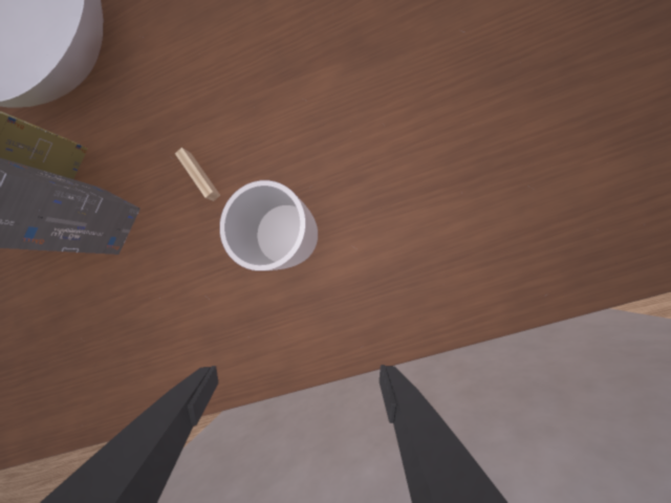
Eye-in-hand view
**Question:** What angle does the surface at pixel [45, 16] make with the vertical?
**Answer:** 62 deg

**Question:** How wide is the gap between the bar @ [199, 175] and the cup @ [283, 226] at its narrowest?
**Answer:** 0.061 meters

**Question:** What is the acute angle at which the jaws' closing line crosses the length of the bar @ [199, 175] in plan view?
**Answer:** 52 deg

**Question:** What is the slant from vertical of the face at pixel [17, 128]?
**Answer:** 13 deg

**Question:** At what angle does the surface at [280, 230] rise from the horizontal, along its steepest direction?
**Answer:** 0 deg

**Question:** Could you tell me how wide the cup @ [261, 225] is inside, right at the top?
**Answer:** 0.070 meters

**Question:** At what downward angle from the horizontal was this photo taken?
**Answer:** 80 deg

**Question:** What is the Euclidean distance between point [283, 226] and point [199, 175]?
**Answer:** 0.118 meters

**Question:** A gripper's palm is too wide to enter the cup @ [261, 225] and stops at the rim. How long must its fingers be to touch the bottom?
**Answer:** 0.056 meters

